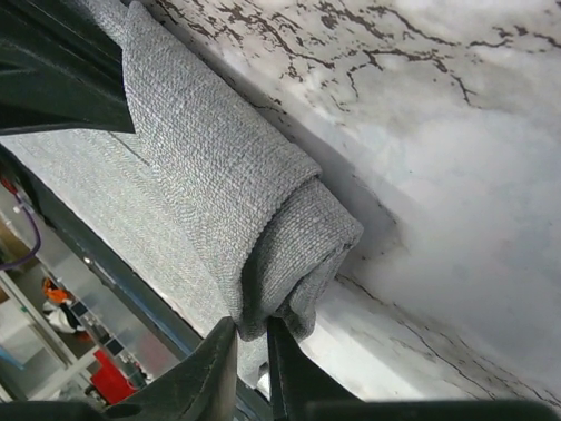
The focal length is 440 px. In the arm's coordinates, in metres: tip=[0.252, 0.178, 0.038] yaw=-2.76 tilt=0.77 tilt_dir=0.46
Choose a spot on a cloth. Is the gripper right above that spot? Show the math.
Cloth: at (218, 211)
Going straight down, the gripper lands at: (252, 327)
Error right in the picture ≈ -0.008 m
Error up in the picture ≈ 0.052 m
Picture right, in the arm's axes = (cos(yaw), sin(yaw)) = (cos(-2.76), sin(-2.76)) = (-0.928, -0.372)
Picture up, in the arm's axes = (-sin(yaw), cos(yaw)) = (0.372, -0.928)
Move = error right × picture right + error up × picture up = -0.008 × (-0.928, -0.372) + 0.052 × (0.372, -0.928) = (0.027, -0.045) m
Goal = tip + move = (0.252, 0.178) + (0.027, -0.045) = (0.279, 0.133) m
Distance to move = √(0.027² + (-0.045)²) = 0.052 m
Lined up (within 0.02 m)? 0.052 ≥ 0.02, so no
